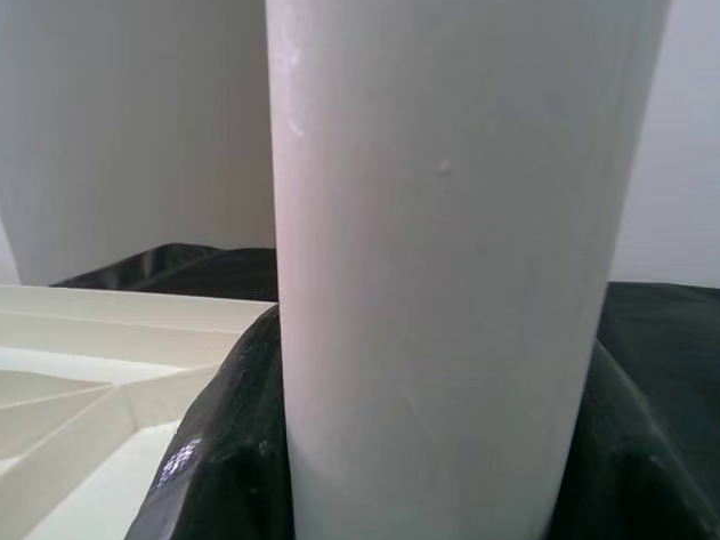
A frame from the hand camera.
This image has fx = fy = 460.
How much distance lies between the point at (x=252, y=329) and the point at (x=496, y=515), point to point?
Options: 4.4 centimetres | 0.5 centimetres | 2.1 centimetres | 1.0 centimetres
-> 4.4 centimetres
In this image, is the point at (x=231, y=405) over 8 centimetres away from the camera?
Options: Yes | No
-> No
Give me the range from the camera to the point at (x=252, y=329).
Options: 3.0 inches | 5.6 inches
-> 3.0 inches
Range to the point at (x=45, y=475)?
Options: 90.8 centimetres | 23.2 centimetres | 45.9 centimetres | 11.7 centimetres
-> 23.2 centimetres
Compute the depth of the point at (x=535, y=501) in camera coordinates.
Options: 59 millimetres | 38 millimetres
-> 59 millimetres
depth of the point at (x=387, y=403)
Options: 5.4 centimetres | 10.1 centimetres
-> 5.4 centimetres
